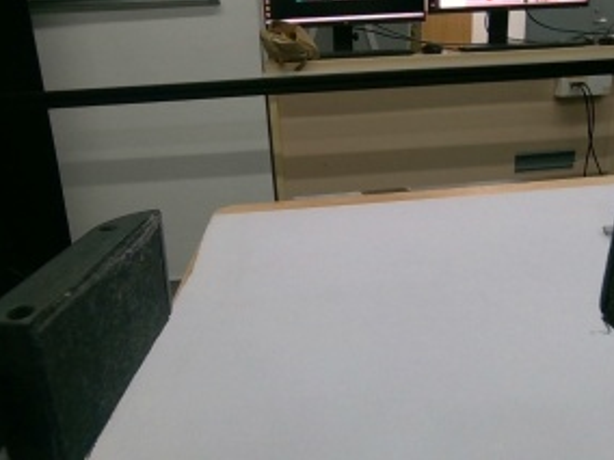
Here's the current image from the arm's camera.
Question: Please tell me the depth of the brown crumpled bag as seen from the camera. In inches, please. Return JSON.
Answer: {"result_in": 51.8}

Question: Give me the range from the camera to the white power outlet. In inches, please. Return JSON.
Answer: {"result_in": 56.2}

